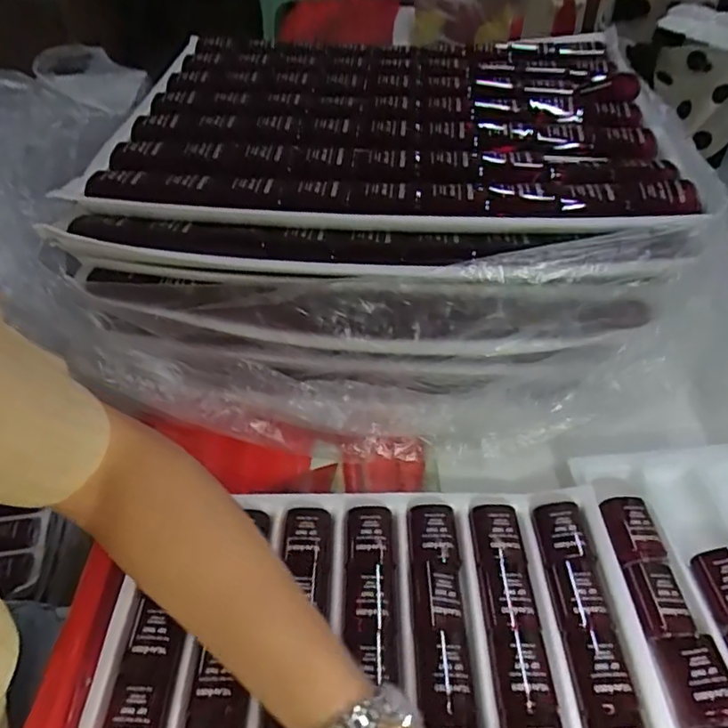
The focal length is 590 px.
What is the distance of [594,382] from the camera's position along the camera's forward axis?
352mm

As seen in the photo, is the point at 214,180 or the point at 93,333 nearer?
the point at 214,180

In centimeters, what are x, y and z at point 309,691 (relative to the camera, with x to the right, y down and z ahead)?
(-2.2, 13.4, 24.0)

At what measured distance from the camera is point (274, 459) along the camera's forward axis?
43.7cm

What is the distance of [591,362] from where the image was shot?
0.366m

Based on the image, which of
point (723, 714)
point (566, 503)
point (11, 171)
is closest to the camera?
point (723, 714)

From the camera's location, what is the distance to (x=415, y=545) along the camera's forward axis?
0.369m

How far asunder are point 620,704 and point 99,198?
0.404 meters

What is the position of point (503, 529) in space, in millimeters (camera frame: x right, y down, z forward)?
(90, 106, 378)

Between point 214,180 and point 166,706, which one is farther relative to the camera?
point 214,180

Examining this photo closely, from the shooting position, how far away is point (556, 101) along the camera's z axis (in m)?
0.433

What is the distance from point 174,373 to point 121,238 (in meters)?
0.114

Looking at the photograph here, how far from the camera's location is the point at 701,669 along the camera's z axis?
0.317 metres

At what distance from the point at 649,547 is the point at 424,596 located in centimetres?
14.5

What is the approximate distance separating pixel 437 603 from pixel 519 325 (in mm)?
176

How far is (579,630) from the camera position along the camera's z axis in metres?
0.334

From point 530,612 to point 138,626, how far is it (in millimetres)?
228

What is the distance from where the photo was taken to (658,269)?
0.328 metres

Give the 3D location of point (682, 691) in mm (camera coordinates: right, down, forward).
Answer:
(169, 174, 312)

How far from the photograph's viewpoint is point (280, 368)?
0.410 m

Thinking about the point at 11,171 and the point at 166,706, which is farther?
the point at 11,171

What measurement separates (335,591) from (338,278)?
18.8 centimetres

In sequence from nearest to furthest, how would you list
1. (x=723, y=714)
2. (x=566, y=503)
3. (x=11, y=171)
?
(x=723, y=714) < (x=566, y=503) < (x=11, y=171)
